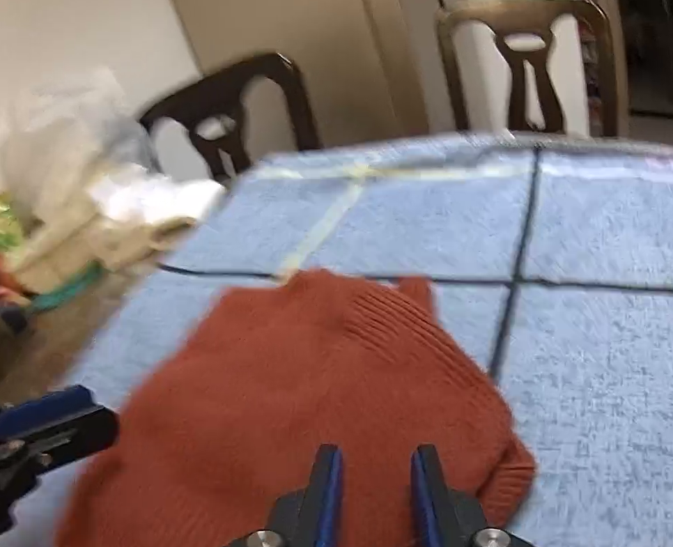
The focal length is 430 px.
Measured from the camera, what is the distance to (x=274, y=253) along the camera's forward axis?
0.355 m

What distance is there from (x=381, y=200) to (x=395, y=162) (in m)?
0.058

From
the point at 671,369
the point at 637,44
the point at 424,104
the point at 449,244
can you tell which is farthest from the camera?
the point at 637,44

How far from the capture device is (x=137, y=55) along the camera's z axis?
3.158 ft

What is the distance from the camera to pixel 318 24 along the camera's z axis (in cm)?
93.4

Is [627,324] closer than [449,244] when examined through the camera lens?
Yes

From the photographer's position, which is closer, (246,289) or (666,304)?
(666,304)

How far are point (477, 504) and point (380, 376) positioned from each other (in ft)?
0.279

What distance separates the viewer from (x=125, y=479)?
16.0 cm

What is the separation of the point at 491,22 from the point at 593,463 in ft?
3.223

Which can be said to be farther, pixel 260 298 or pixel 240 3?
pixel 240 3

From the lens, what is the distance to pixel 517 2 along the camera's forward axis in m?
0.764

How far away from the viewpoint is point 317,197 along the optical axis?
417 mm

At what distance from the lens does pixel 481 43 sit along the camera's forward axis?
104.0 centimetres

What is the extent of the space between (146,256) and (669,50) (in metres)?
3.928

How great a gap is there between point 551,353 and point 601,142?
10.47 inches

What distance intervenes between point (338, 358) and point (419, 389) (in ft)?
0.132

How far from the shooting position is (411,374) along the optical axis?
163mm

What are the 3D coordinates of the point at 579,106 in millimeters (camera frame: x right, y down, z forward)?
(989, -758, 1518)

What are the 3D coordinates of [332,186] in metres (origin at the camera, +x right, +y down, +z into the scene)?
(-0.005, -0.086, 0.420)

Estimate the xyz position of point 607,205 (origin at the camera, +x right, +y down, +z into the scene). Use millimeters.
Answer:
(194, -58, 267)

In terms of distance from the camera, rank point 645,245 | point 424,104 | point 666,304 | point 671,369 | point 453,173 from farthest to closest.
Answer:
1. point 424,104
2. point 453,173
3. point 645,245
4. point 666,304
5. point 671,369

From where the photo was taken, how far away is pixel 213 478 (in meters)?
0.149
